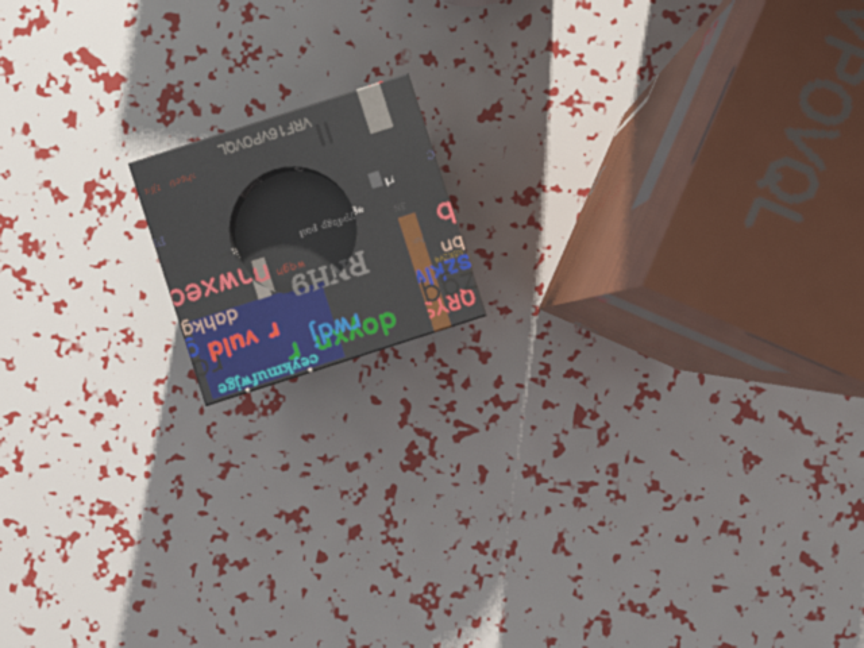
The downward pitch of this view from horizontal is 90°.
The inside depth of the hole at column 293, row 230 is 0.3 inches.
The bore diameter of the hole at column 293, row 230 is 1.1 inches.
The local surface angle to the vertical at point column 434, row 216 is 90°.
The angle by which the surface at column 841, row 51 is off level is 0°.
